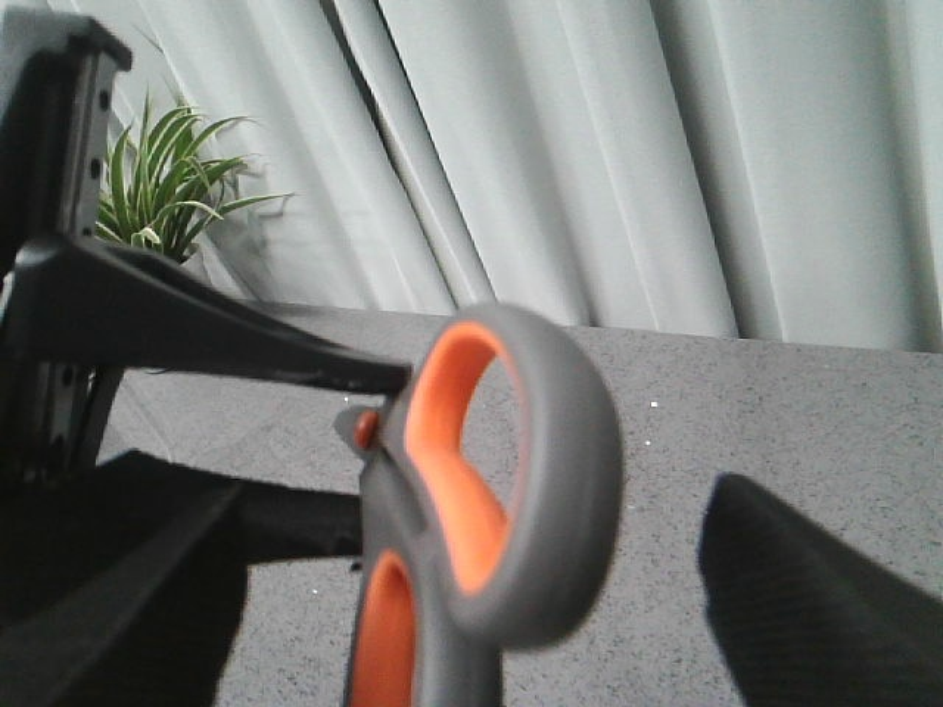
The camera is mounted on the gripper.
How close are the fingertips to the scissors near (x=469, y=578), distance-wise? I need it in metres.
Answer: 0.038m
